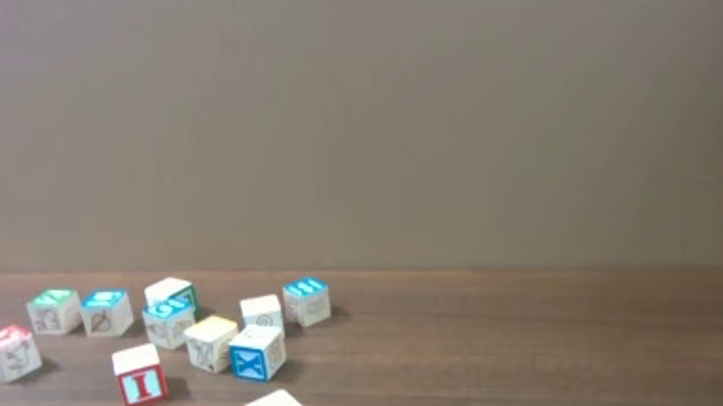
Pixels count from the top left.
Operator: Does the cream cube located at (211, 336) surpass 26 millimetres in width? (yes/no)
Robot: Yes.
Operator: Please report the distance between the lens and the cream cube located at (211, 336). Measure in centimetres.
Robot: 46.8 centimetres.
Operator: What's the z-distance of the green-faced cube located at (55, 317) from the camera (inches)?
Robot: 21.0 inches.
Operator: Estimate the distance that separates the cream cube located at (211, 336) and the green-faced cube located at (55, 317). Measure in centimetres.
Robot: 17.2 centimetres.
